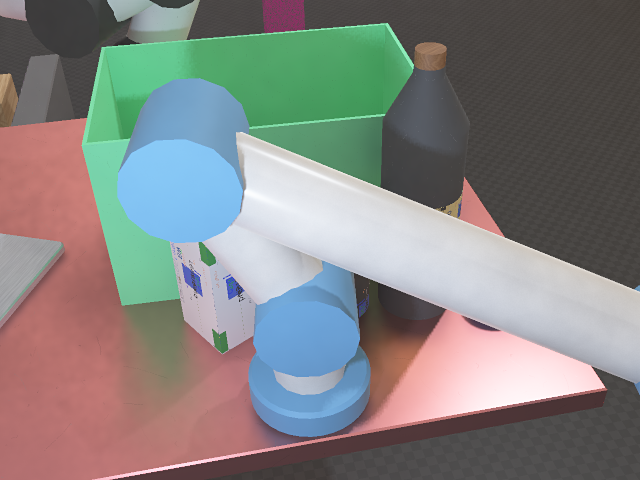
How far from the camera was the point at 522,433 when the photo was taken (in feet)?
5.05

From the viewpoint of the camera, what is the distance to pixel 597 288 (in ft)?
1.96

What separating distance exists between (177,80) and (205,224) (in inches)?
5.05

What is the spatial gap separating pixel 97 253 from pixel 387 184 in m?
0.42

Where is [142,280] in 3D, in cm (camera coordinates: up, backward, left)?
(-4.8, -87.4, 20.9)

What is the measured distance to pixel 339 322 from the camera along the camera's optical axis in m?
0.65

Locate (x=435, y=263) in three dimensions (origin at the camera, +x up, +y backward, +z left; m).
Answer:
(-0.018, -0.582, -0.090)

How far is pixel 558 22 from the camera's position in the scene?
10.948ft

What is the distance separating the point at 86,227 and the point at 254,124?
27.4cm

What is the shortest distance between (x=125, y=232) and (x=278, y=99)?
326 millimetres

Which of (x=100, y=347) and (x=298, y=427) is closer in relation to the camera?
(x=298, y=427)

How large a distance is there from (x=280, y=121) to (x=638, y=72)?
230.4 centimetres

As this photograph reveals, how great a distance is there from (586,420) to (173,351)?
1.06 meters

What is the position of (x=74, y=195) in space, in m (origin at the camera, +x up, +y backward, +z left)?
(0.065, -1.088, 0.360)

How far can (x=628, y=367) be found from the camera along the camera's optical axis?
60.4 cm

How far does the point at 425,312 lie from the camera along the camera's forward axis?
0.85 metres

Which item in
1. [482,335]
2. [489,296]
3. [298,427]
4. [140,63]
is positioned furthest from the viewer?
[140,63]

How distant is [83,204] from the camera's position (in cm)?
106.8

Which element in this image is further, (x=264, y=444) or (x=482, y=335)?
(x=482, y=335)

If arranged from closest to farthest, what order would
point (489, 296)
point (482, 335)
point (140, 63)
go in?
point (489, 296), point (482, 335), point (140, 63)

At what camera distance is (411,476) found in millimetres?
1463

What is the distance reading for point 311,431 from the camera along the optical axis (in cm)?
72.0
